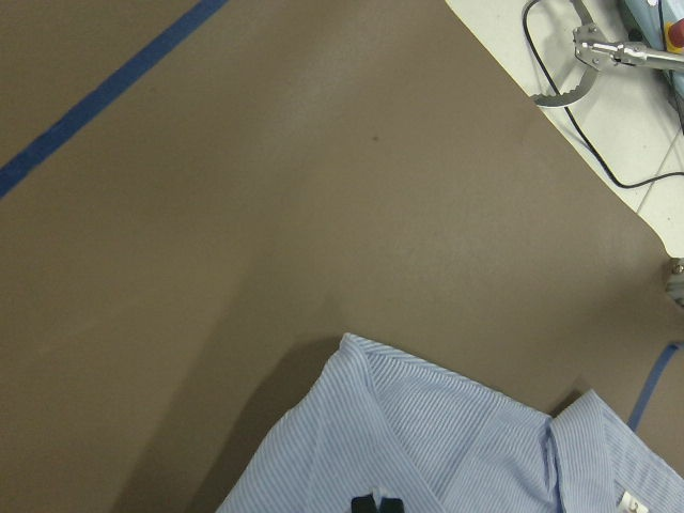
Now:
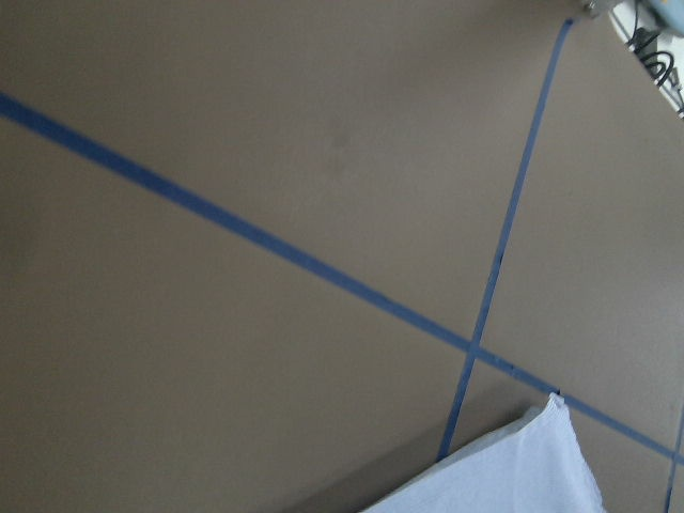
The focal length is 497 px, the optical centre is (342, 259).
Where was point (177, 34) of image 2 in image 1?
[114, 409]
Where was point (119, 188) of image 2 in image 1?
out of view
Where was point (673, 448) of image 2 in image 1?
out of view
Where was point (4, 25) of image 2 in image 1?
out of view
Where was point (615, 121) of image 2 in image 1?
out of view
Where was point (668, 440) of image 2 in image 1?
out of view
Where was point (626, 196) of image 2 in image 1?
out of view
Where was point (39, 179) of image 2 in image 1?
out of view
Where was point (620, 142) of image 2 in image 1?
out of view
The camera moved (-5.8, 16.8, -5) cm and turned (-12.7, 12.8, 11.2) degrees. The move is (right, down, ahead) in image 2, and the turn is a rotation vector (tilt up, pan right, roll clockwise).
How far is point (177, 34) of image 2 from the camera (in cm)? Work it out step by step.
Same point in image 1: (114, 409)
Lens distortion: small
With the camera's turn undone = (114, 409) rotated by (12.7, -12.8, -11.2) degrees = (7, 362)
Parallax in y = 362 − 34 = 328 px
Pixels from centre = 362 − 259 = 103 px
Depth = (focal length × move down − pixels from centre × move ahead) ÷ parallax = (497 × 16.8 − 103 × (-5)) ÷ 328 = (8349.6 − (-515)) ÷ 328 = 8864.6 ÷ 328 = 27.0 cm
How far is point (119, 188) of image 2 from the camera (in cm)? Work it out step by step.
Same point in image 1: out of view, so can't triangulate
Depth by eye ≈ 25.1 cm
